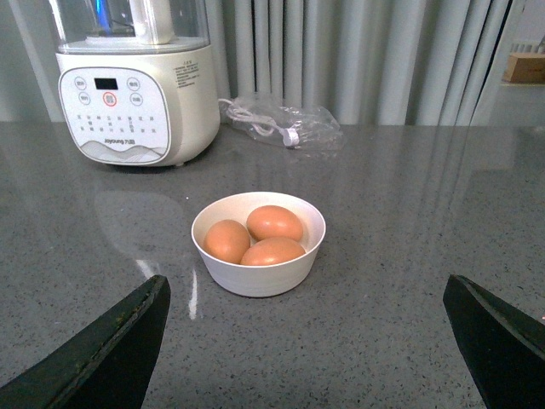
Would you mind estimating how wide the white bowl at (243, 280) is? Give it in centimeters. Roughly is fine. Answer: 11 cm
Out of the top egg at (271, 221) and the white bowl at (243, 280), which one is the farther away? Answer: The top egg lies farther out.
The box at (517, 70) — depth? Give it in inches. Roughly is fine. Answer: About 27 in.
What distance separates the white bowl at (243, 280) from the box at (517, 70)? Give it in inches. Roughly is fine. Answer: 29 in or so.
